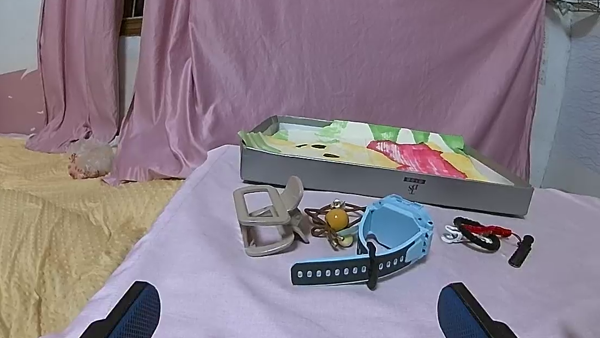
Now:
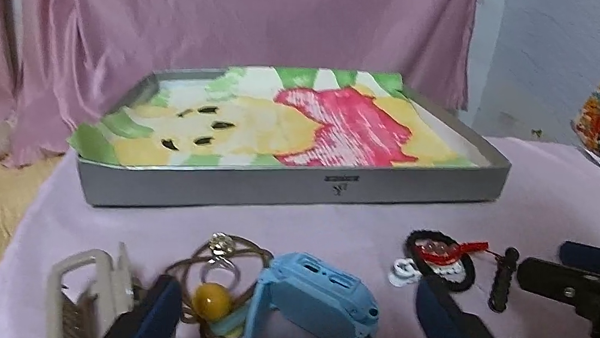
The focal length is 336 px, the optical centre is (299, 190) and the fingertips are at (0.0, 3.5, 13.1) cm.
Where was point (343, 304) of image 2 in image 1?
[414, 214]
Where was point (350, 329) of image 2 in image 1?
[417, 232]
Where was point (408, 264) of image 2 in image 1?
[454, 229]
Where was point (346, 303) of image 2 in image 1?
[416, 214]
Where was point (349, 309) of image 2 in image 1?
[417, 218]
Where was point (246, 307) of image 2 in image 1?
[356, 225]
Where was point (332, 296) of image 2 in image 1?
[408, 211]
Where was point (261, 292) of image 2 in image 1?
[367, 214]
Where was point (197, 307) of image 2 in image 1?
[328, 222]
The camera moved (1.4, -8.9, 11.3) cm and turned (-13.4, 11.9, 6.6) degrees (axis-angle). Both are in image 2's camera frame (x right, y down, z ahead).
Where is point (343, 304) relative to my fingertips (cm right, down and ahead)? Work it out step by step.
In image 1: (414, 214)
Lens distortion: small
With the camera's turn undone = (414, 214) rotated by (13.4, -11.9, -6.6) degrees = (339, 126)
Shift in y = 126 - 304 = -178 px
Pixels from centre = 126 - 190 = -64 px
Depth = (focal length * move down - pixels from centre * move ahead) / shift = (336 * (-8.9) - (-64) * 11.3) / (-178) = (-2990.4 - (-723.2)) / (-178) = -2267.2 / (-178) = 12.7 cm
Right of the camera: about 1.7 cm
Down from the camera: about 4.5 cm
From the fingertips = (right, down, depth) - fingertips = (1.7, 4.5, 12.7) - (0.0, 3.5, 13.1) = (1.7, 1.0, -0.4) cm
Is that point where the fingertips would close? yes
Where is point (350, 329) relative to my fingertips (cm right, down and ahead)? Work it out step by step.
In image 1: (417, 232)
Lens distortion: small
With the camera's turn undone = (417, 232) rotated by (13.4, -11.9, -6.6) degrees = (342, 144)
Shift in y = 144 - 329 = -185 px
Pixels from centre = 144 - 190 = -46 px
Depth = (focal length * move down - pixels from centre * move ahead) / shift = (336 * (-8.9) - (-46) * 11.3) / (-185) = (-2990.4 - (-519.8)) / (-185) = -2470.6 / (-185) = 13.4 cm
Right of the camera: about 2.2 cm
Down from the camera: about 5.9 cm
From the fingertips = (right, down, depth) - fingertips = (2.2, 5.9, 13.4) - (0.0, 3.5, 13.1) = (2.2, 2.4, 0.3) cm
Is that point where the fingertips would close? no
